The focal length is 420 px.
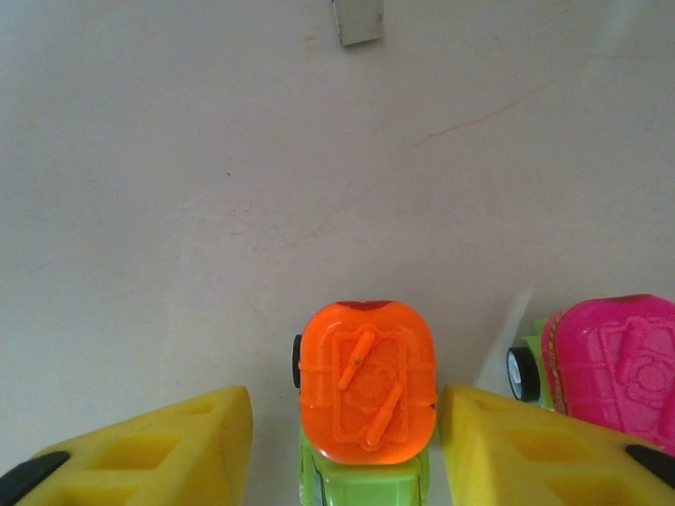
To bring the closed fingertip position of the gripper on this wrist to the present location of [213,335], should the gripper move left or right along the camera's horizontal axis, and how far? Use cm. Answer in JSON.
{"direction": "left", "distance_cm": 3.6}

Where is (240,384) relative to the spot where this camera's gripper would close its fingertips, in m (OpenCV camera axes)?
(-0.028, 0.001, 0.018)

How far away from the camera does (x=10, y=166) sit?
0.124 metres

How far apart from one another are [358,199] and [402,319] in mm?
48

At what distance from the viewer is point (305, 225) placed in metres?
0.115

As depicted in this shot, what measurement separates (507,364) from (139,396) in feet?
0.325

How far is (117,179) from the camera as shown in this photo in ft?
0.398

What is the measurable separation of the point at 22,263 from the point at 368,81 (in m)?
0.114

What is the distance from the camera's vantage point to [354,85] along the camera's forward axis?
119 millimetres

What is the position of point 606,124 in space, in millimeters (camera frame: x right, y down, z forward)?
(74, -35, 112)

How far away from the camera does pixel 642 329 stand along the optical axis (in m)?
0.075

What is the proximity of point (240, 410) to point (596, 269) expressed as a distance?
0.095 m

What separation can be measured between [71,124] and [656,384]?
0.159m

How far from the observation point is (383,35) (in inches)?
4.72

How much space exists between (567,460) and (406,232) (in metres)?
0.063

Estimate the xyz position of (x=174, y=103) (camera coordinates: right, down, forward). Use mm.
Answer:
(-49, -44, 123)

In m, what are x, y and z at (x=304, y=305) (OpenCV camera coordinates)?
(-0.009, 0.014, 0.113)

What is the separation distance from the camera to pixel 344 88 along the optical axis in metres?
0.119

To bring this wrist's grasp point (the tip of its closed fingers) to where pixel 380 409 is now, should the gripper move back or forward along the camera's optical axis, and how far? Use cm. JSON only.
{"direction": "back", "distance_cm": 2.2}

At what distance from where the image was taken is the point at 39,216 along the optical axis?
4.79 inches

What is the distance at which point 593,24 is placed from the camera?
4.56 inches

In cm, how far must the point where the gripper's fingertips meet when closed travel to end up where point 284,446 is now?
2.7
